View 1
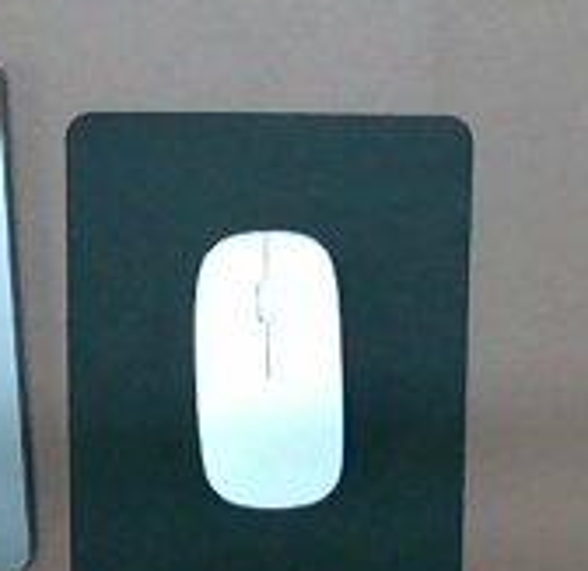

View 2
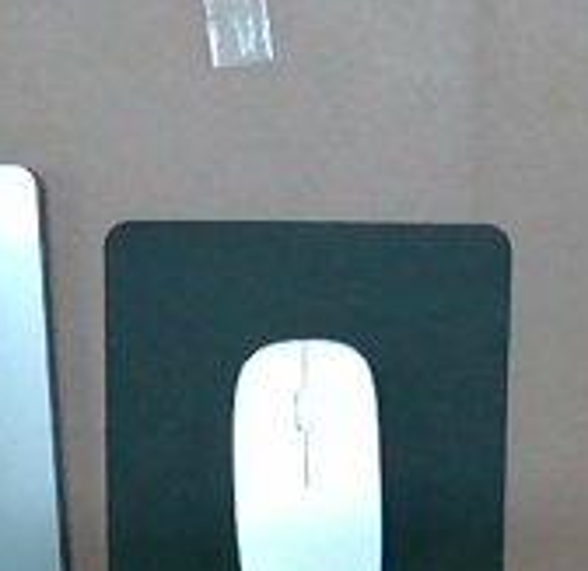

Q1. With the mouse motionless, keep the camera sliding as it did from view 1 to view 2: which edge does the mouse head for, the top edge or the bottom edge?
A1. The bottom edge

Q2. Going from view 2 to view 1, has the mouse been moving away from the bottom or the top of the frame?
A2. The bottom

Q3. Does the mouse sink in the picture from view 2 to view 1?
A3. No

